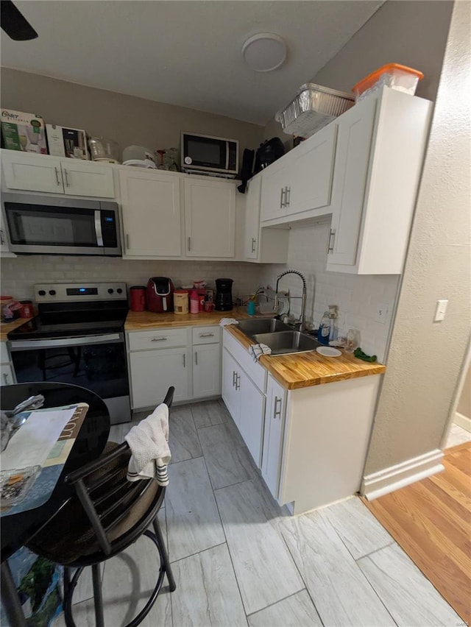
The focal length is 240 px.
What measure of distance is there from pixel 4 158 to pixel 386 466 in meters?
3.40

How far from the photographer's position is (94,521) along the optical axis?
74cm

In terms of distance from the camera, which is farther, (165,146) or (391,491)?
(165,146)

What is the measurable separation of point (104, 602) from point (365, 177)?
88.5 inches

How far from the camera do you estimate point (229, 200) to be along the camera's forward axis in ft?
7.73

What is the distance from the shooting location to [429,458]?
1730 mm

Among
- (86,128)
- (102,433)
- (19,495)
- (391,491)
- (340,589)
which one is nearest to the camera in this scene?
(19,495)

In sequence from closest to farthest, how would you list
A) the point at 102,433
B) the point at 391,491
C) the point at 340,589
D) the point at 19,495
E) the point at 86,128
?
the point at 19,495, the point at 102,433, the point at 340,589, the point at 391,491, the point at 86,128

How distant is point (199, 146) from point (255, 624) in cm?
301

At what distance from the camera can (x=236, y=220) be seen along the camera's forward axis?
2.43m

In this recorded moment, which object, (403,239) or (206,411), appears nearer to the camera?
(403,239)

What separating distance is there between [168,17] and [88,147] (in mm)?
1098

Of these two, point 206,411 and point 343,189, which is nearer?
point 343,189

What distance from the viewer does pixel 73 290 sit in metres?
2.24

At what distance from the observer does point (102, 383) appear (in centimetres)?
202

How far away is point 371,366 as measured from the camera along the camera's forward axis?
52.3 inches

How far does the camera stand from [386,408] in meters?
1.45

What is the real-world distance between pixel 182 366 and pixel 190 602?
1440 millimetres

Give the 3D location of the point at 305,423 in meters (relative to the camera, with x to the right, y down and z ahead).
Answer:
(0.37, 0.59, 1.30)

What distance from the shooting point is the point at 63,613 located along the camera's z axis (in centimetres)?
103

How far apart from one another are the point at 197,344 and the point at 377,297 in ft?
4.90

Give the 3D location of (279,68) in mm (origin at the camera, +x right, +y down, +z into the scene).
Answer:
(313, -1754, 1729)

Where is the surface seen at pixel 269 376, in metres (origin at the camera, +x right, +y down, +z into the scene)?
(0.20, 0.37, 1.41)
